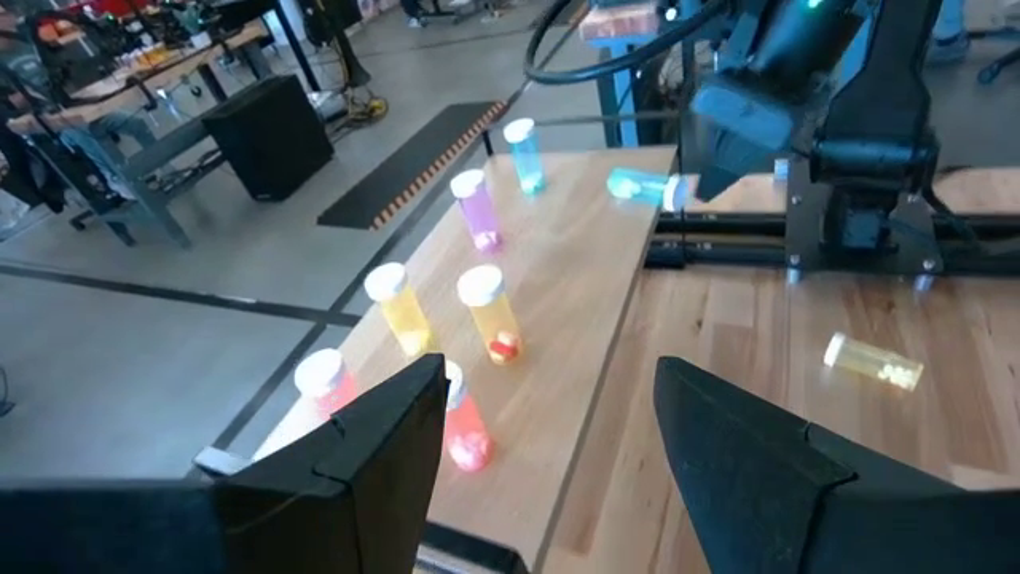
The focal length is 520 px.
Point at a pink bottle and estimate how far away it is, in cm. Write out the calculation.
Pixel: (477, 211)
Endpoints: (465, 170), (485, 251)
Span in the image = sqrt((485 - 465)**2 + (251 - 170)**2) = 83 px
True span ~ 6.7 cm
Depth = focal length * true span / span in the image = 520 * 6.7 / 83 = 42.0 cm
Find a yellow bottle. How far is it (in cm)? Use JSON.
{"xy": [392, 306], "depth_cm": 32.9}
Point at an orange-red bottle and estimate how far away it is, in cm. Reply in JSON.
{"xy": [464, 431], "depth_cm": 25.7}
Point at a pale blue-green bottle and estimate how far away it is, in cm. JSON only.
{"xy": [523, 155], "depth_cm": 46.2}
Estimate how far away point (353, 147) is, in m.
3.553
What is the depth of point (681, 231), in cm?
59.7
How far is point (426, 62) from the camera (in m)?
4.623
